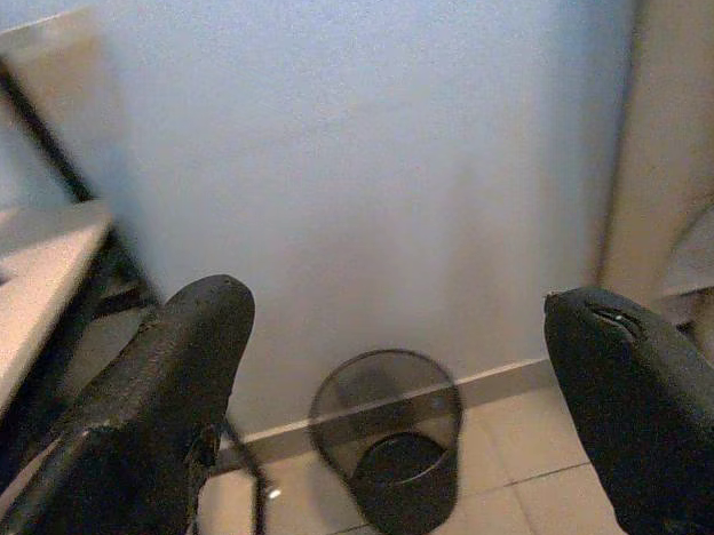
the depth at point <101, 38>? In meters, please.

0.496

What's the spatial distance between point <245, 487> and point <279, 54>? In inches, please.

30.7

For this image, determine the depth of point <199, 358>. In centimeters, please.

7.3

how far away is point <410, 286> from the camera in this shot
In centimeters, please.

77.6

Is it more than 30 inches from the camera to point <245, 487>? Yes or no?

yes

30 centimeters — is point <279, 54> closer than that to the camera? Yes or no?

no

